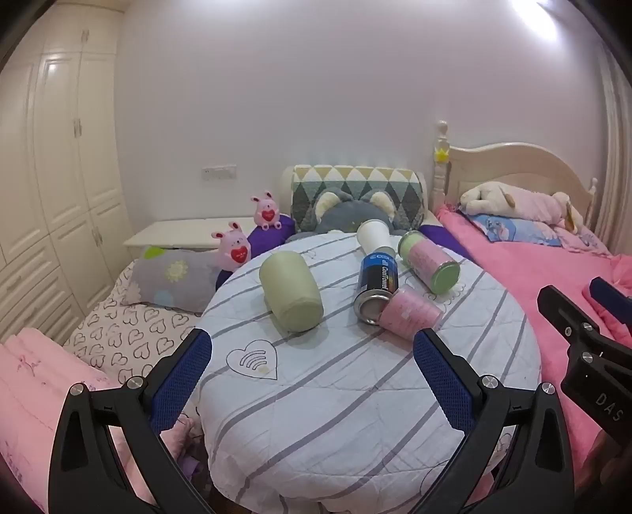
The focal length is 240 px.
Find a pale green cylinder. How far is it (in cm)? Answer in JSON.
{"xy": [290, 288], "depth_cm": 31.0}
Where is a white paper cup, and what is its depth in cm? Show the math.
Pixel: (374, 236)
Edge pixels: (359, 243), (390, 236)
Span in the image = √((390 − 359)² + (243 − 236)²) = 32 px
Real span ≈ 6.3 cm
Distance from the camera = focal length × real span / span in the image = 240 × 6.3 / 32 = 47.2 cm
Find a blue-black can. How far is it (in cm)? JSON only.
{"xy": [378, 282], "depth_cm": 31.7}
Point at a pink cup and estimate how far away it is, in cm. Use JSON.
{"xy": [407, 313], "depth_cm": 28.0}
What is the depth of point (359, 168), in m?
1.183
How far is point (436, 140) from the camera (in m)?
1.086
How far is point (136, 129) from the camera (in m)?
1.212
